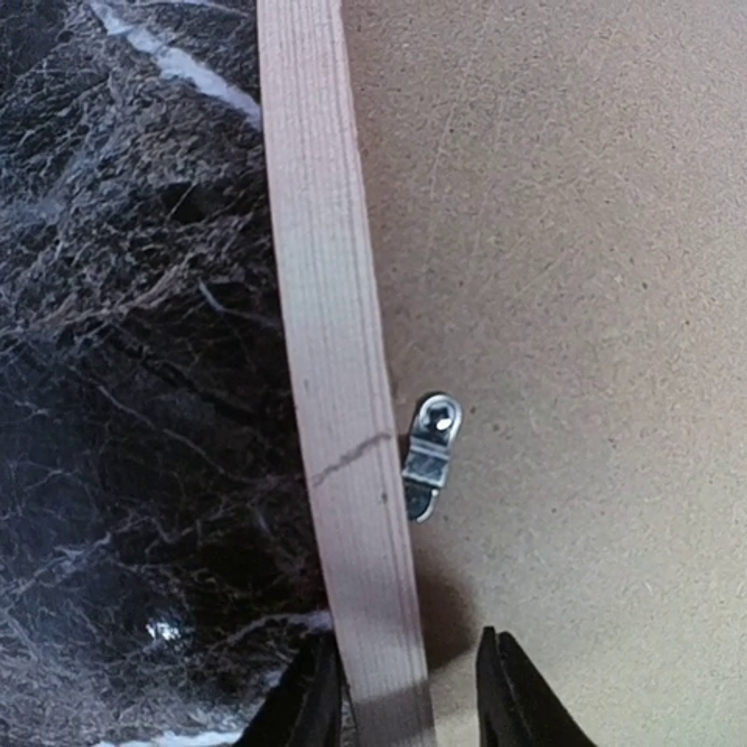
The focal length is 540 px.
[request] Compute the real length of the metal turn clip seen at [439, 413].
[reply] 2.5 centimeters.
